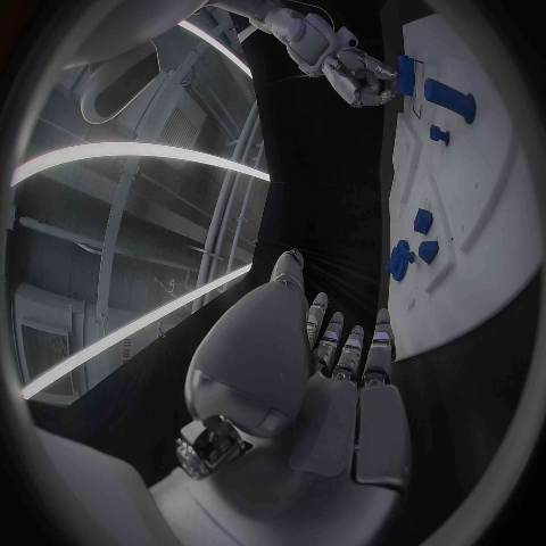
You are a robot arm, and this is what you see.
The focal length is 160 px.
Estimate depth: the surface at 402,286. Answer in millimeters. about 168 millimeters
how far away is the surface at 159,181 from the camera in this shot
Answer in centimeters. about 161.9 centimeters
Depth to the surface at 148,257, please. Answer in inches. about 67.0 inches
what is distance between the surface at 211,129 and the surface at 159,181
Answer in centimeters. about 112.3 centimeters
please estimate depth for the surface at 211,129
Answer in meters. about 2.033 meters
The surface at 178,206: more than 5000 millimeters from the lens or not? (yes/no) no
